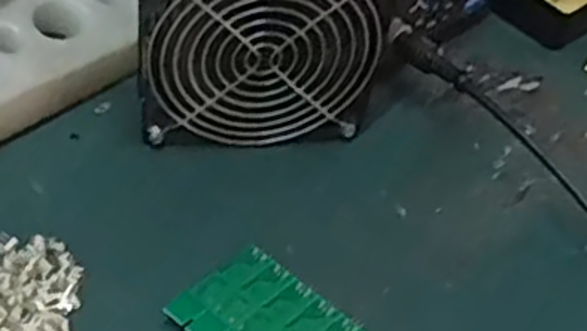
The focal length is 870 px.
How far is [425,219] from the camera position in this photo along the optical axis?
45.8 cm

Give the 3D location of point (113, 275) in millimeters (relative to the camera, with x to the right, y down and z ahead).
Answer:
(-85, 52, 402)

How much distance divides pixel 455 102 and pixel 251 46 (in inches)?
5.64

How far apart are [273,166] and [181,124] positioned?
0.054 m

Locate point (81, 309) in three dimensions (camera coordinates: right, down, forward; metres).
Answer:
(-0.097, 0.066, 0.385)

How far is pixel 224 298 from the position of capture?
1.284 ft

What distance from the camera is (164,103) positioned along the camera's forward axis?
17.28 inches

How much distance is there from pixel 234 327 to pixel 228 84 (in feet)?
0.416

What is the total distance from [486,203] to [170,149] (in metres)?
0.170

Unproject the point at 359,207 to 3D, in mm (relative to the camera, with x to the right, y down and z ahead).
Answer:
(34, 23, 457)

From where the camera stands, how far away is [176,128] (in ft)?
1.503

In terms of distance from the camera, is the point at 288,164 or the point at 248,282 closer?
the point at 248,282

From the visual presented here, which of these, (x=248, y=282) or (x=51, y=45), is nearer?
(x=248, y=282)

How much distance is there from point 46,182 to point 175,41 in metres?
0.100

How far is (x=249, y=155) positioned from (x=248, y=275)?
84 mm

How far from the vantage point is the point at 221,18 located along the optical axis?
40.7cm

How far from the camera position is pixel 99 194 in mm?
436

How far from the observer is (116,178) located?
44.7cm

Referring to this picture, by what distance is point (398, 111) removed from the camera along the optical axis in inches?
19.93

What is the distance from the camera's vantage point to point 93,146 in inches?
18.01

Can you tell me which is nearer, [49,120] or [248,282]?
[248,282]
